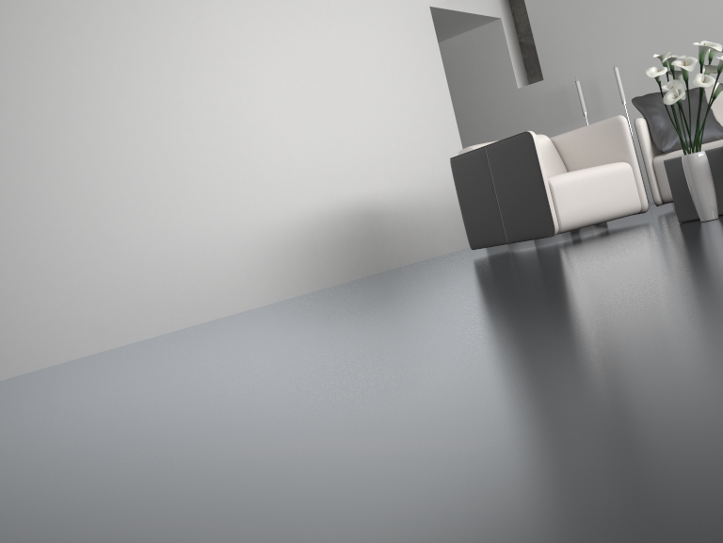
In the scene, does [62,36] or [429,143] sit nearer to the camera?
[62,36]

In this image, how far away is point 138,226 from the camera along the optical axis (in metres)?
4.74

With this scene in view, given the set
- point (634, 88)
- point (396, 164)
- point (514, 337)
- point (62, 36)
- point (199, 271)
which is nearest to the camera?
point (514, 337)

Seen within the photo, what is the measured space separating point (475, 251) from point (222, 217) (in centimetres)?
202

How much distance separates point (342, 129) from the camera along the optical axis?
625 cm

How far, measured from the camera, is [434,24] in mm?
8217

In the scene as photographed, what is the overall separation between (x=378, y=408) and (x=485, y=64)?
26.3 ft

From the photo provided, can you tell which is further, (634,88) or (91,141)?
(634,88)

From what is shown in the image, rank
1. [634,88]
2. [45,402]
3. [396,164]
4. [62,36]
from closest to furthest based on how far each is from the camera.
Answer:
[45,402]
[62,36]
[396,164]
[634,88]

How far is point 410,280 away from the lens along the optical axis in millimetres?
4430

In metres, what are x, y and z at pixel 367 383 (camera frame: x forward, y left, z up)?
(1.55, -0.01, -0.20)

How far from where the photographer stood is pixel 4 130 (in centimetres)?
421

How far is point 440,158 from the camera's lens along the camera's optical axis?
7.23 metres

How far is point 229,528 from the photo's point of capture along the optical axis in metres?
0.88

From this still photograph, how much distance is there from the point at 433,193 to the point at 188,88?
260cm

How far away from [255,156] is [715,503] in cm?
506

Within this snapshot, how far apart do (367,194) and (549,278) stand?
374cm

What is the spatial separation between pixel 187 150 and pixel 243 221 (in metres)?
0.58

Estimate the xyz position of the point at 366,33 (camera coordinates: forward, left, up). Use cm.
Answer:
(668, -4, 196)

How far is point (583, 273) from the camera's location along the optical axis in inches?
103

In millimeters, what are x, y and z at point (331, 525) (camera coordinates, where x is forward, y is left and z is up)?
(810, 27, -235)

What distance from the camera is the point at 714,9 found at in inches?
286
